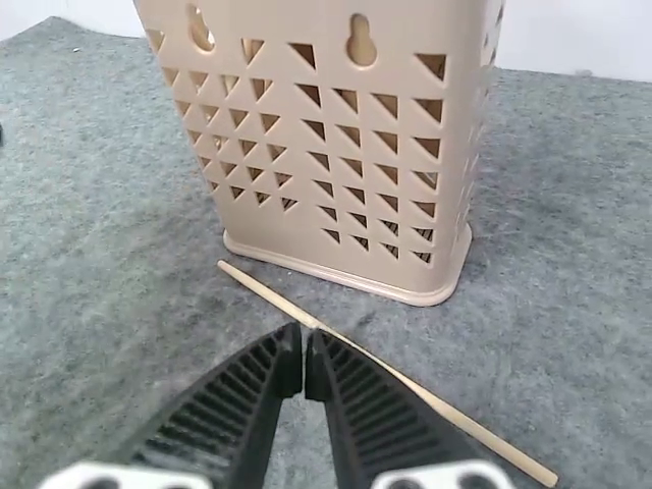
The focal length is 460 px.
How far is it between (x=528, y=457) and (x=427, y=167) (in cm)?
11.9

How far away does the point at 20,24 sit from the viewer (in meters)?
0.646

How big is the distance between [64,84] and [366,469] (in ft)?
1.634

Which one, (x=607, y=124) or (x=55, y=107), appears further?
(x=55, y=107)

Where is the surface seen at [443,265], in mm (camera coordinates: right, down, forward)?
(52, 10, 220)

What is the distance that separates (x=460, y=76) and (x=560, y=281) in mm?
127

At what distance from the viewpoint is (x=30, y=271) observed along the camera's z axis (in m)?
0.268

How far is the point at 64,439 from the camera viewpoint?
19.9cm

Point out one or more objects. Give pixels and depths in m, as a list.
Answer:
- basket [337, 131]: 0.188 m
- loose chopstick [477, 431]: 0.187 m

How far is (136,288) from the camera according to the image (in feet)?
0.826

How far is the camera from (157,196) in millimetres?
306

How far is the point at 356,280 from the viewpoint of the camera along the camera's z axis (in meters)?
0.238

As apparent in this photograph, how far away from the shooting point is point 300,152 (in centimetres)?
20.4

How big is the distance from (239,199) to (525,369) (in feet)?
0.532

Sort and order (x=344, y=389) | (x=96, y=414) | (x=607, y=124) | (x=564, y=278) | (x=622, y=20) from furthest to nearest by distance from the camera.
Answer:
(x=622, y=20)
(x=607, y=124)
(x=564, y=278)
(x=96, y=414)
(x=344, y=389)

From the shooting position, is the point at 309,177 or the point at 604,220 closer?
the point at 309,177

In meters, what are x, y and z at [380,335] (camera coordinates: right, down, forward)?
(0.021, 0.043, 0.220)

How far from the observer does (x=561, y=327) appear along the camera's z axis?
8.44 inches
